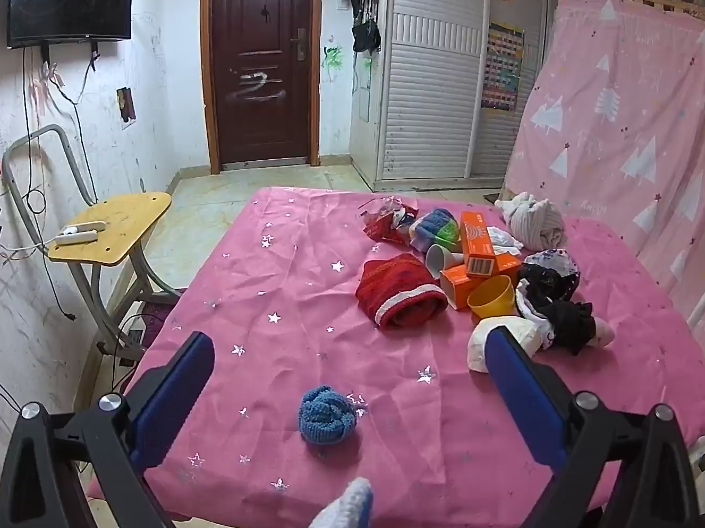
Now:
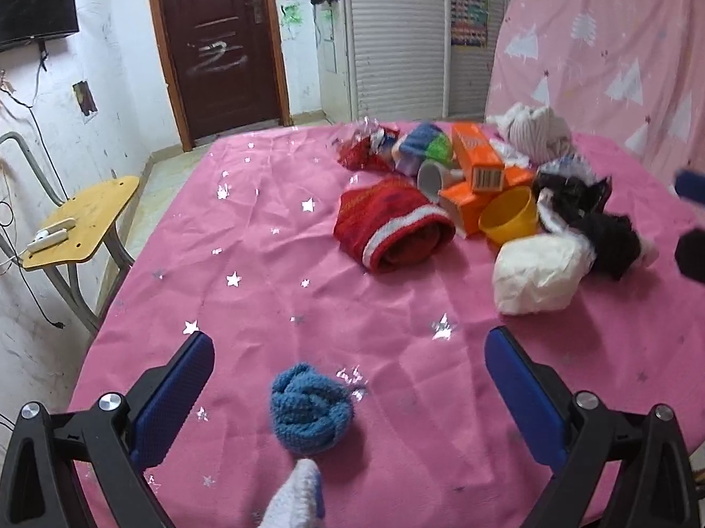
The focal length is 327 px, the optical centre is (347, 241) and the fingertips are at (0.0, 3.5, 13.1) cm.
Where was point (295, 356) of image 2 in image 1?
[318, 381]
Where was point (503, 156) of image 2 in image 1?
[499, 244]
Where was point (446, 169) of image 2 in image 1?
[449, 252]
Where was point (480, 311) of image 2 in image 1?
[454, 366]
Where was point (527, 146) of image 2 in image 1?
[523, 235]
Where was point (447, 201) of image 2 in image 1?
[445, 279]
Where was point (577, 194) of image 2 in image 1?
[551, 284]
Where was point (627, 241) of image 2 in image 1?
[583, 326]
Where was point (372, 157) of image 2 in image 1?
[392, 231]
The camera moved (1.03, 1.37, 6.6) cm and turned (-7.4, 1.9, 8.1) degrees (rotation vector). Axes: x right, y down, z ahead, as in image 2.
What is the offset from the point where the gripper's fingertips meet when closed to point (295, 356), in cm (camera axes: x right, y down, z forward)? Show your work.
In image 1: (318, 381)
Lens distortion: small
Corrected for the turn = (318, 381) rotated by (7.4, -1.9, -8.1) degrees = (325, 337)
Disparity in x = 325 − 295 = 30 px
Pixels from centre = 325 − 347 = -22 px
Depth = (focal length × move right − pixels from centre × move ahead) ÷ disparity = (327 × 1.03 − (-22) × 6.6) ÷ 30 = (336.81 − (-145.2)) ÷ 30 = 482.01 ÷ 30 = 16.1 cm
Right of the camera ≈ -2.7 cm
Down from the camera ≈ 6.0 cm
From the fingertips = (right, down, depth) − fingertips = (-2.7, 6.0, 16.1) − (0.0, 3.5, 13.1) = (-2.7, 2.5, 3.0) cm
Between the fingers? no
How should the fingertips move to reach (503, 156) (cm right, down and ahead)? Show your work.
In image 1: (499, 244)
Lens distortion: too large to triangulate
Estimated depth ≈ 26.8 cm
Right of the camera ≈ 14.3 cm
Down from the camera ≈ -7.8 cm
From the fingertips = (right, down, depth) − fingertips = (14.3, -7.8, 26.8) − (0.0, 3.5, 13.1) = (14.3, -11.3, 13.7) cm
Between the fingers? no
